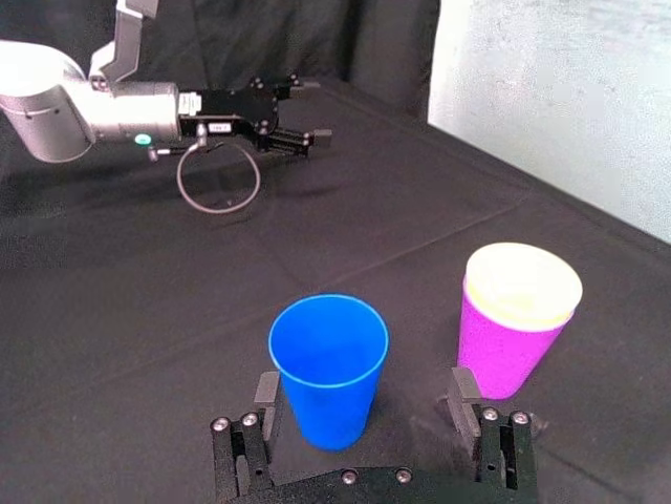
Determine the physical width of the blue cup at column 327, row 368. I'd put it at 5.8 cm.
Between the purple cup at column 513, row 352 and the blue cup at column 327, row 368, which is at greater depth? That's the blue cup.
